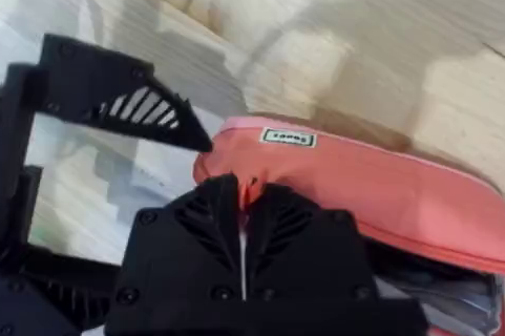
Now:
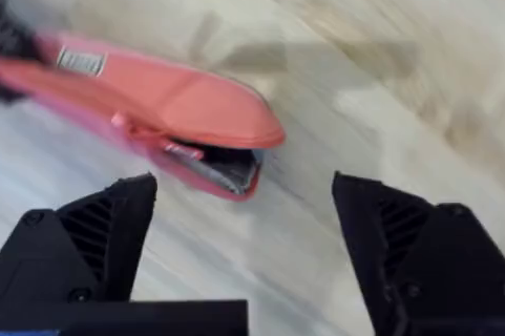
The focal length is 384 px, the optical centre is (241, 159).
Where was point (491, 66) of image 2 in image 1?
out of view
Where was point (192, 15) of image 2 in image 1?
[394, 94]
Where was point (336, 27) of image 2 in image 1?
out of view
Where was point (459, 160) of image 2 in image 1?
out of view
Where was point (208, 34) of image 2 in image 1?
[415, 115]
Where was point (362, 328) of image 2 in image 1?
out of view
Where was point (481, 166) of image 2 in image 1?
out of view
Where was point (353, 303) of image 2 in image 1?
out of view
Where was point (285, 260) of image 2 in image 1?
out of view
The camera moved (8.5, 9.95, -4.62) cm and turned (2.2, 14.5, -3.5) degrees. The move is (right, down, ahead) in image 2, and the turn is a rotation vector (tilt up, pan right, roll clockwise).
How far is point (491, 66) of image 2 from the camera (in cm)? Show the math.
Match in image 1: out of view, so can't triangulate
Estimated depth ≈ 35.6 cm
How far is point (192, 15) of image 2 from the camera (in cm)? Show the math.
Match in image 1: (394, 94)
Lens distortion: small
Without the rotation = (394, 94) rotated by (-2.2, -14.5, 3.5) degrees = (292, 119)
Shift in y = 119 − 15 = 104 px
Pixels from centre = 119 − 159 = -40 px
Depth = (focal length × move down − pixels from centre × move ahead) ÷ shift = (384 × 9.95 − (-40) × (-4.62)) ÷ 104 = (3820.8 − 184.8) ÷ 104 = 3636 ÷ 104 = 35.0 cm
